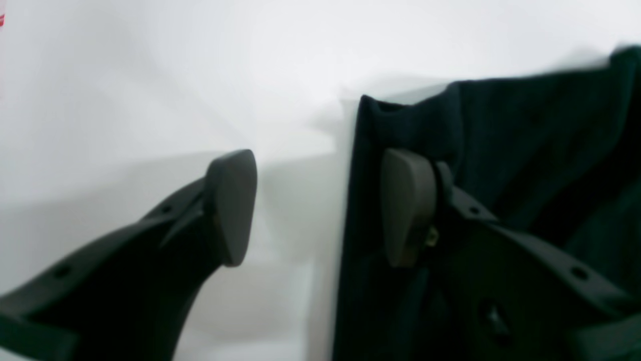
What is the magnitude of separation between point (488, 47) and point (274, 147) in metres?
0.100

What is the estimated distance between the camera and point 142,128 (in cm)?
12.4

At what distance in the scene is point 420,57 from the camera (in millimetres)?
114

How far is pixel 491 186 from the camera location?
0.117 m

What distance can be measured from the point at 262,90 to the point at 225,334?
0.119 m

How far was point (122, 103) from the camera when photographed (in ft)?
0.406

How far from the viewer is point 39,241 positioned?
13.1 cm

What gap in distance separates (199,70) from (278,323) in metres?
0.124

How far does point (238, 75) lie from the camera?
120 millimetres

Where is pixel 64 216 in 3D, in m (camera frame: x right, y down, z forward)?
(-0.127, 0.016, 0.131)

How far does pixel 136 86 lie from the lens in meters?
0.122

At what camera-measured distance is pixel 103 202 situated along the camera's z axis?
5.08 inches

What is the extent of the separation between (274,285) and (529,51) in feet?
0.501

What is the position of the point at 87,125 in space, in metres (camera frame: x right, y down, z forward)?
(-0.112, -0.027, 0.126)

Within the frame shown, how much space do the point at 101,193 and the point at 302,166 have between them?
0.318 ft

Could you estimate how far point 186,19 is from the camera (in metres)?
0.119

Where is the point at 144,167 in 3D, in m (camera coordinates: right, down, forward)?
(-0.085, -0.008, 0.126)

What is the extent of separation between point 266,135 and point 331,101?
0.033 metres
